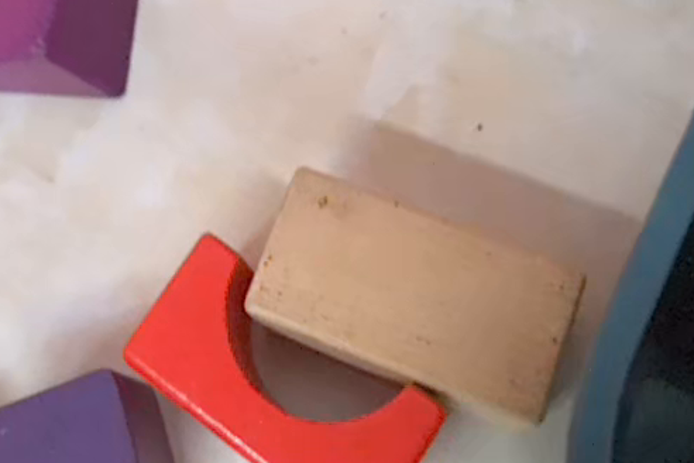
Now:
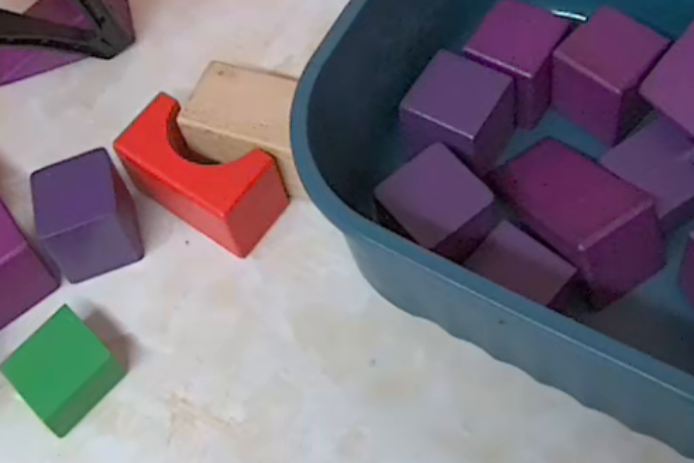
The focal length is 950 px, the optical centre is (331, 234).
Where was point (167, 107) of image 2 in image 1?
[223, 269]
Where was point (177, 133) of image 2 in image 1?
[245, 329]
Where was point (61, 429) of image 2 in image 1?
out of view
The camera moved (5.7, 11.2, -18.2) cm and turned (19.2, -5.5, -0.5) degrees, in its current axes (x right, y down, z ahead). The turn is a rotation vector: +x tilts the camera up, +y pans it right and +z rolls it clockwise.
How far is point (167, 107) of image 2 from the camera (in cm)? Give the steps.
Match in image 1: (223, 269)
Lens distortion: small, but non-square pixels can throw off triangulation
Depth ≈ 35.8 cm
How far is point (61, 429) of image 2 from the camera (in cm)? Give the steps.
Match in image 1: out of view, so can't triangulate
Depth ≈ 32.0 cm
